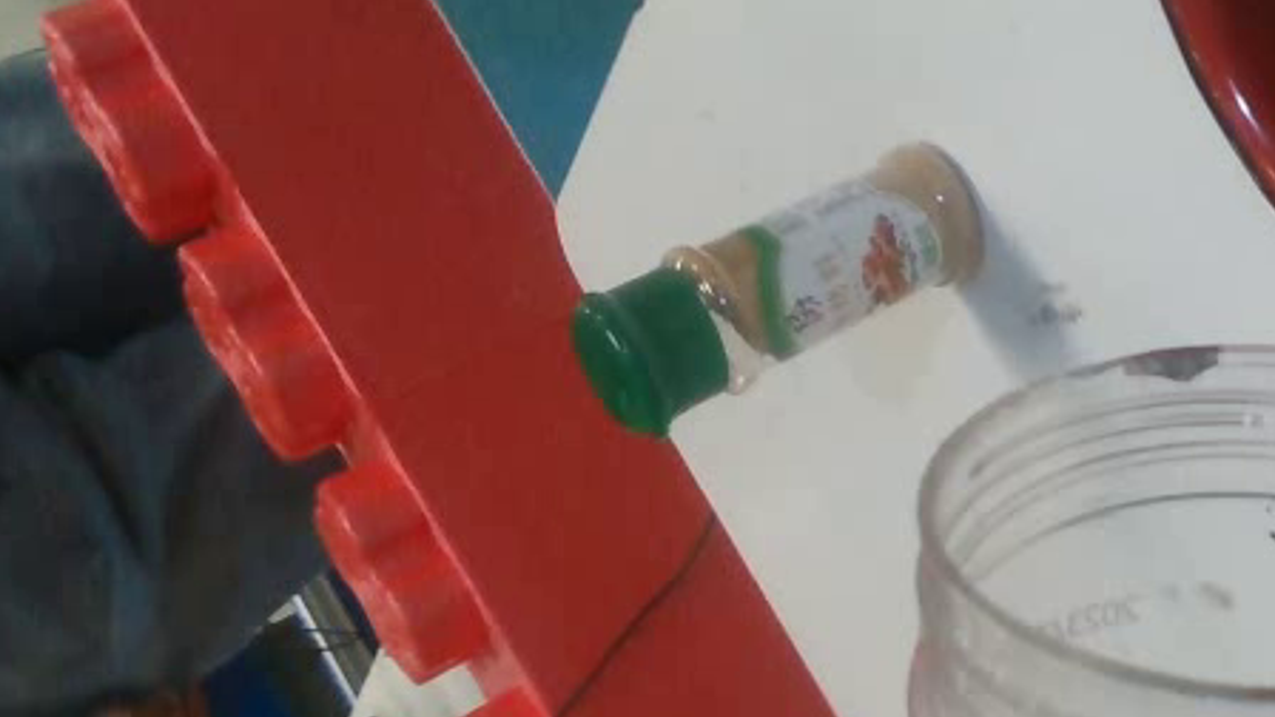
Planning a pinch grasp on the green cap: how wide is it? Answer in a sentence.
For the green cap, the width is 34 mm.
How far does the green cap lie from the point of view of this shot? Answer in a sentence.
The depth of the green cap is 390 mm.
